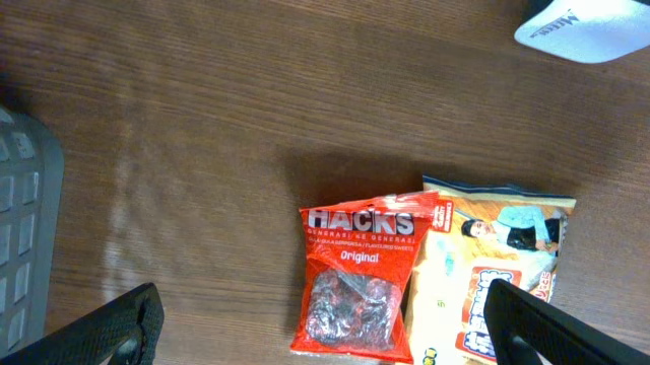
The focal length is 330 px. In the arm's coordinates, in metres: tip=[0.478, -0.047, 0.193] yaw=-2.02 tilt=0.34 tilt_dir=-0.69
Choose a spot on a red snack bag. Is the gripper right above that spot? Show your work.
Red snack bag: at (364, 233)
Where the gripper would land: (306, 192)
Gap right in the image ≈ 0.047 m
Gap up in the image ≈ -0.030 m
Image right, in the arm's axes = (cos(yaw), sin(yaw)) = (cos(-2.02), sin(-2.02)) = (-0.434, -0.901)
Image up, in the arm's axes = (-sin(yaw), cos(yaw)) = (0.901, -0.434)
Move = gap right × image right + gap up × image up = 0.047 × (-0.434, -0.901) + (-0.030) × (0.901, -0.434) = (-0.047, -0.029) m
Target = tip + move = (0.478, -0.047) + (-0.047, -0.029) = (0.431, -0.076) m
Distance to move = √((-0.047)² + (-0.029)²) = 0.055 m
Lined up (within 0.02 m)? 0.055 ≥ 0.02, so no
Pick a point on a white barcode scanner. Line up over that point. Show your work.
White barcode scanner: at (587, 30)
Where the gripper would land: (306, 192)
Gap right in the image ≈ 0.212 m
Gap up in the image ≈ 0.130 m
Image right, in the arm's axes = (cos(yaw), sin(yaw)) = (cos(-2.02), sin(-2.02)) = (-0.434, -0.901)
Image up, in the arm's axes = (-sin(yaw), cos(yaw)) = (0.901, -0.434)
Move = gap right × image right + gap up × image up = 0.212 × (-0.434, -0.901) + 0.130 × (0.901, -0.434) = (0.025, -0.247) m
Target = tip + move = (0.478, -0.047) + (0.025, -0.247) = (0.503, -0.294) m
Distance to move = √(0.025² + (-0.247)²) = 0.248 m
Lined up to begin with (within 0.02 m)? 0.248 ≥ 0.02, so no
